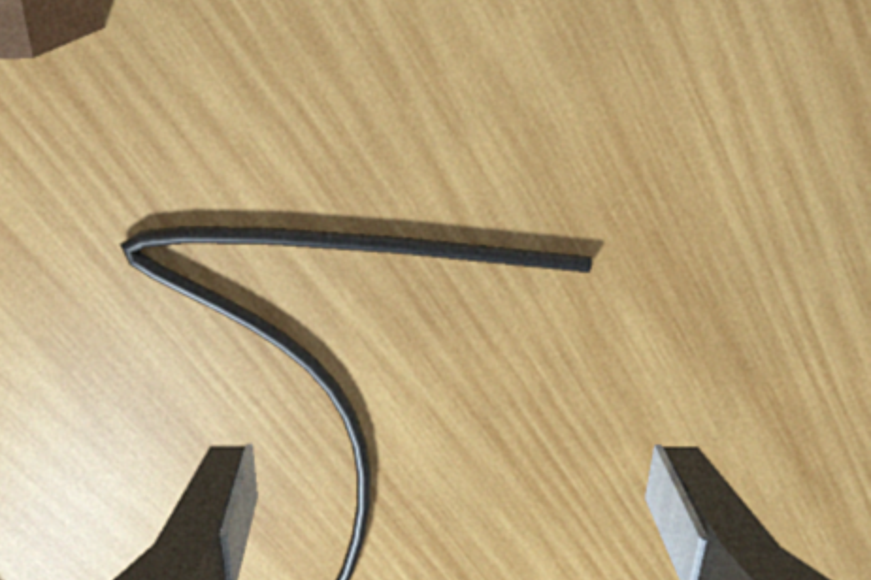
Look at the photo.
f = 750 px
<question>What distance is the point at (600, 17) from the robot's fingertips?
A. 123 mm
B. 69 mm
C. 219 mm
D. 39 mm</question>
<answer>A</answer>
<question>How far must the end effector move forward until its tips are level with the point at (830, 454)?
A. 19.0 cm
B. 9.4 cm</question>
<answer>B</answer>
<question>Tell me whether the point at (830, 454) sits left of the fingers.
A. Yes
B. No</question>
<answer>B</answer>
